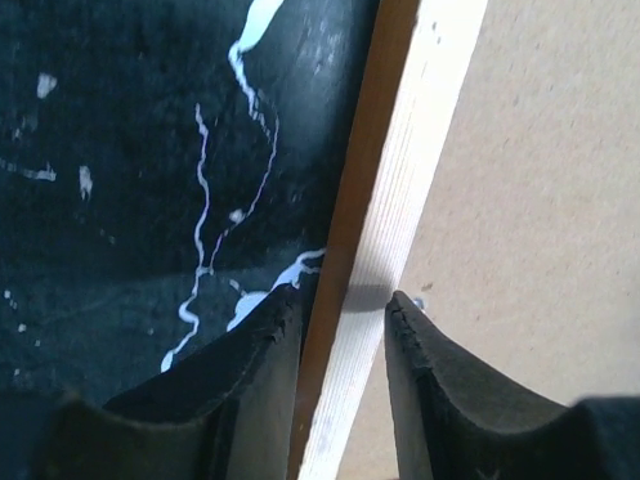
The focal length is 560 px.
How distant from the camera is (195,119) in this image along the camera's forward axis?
0.128 metres

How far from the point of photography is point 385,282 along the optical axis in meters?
0.154

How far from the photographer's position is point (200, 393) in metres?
0.078

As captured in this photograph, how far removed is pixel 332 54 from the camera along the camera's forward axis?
0.414 feet

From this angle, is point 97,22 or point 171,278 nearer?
point 97,22

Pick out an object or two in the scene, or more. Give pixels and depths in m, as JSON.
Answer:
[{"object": "pale rail", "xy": [419, 135], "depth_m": 0.128}]

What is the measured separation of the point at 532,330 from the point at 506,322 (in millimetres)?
14

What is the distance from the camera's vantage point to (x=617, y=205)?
16.7cm

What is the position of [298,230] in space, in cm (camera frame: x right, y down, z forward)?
(-0.6, -0.3, 15.5)

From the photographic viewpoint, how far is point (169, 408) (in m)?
0.071

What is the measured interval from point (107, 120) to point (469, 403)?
0.096m

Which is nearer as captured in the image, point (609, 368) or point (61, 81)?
point (61, 81)

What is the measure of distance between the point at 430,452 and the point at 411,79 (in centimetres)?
8.0

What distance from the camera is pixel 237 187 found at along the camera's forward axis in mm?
142

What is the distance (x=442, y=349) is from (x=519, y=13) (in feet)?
0.256

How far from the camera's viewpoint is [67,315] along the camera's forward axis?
0.504ft

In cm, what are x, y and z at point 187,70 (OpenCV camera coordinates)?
(-2.8, -3.7, 12.1)

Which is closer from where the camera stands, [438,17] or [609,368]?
[438,17]
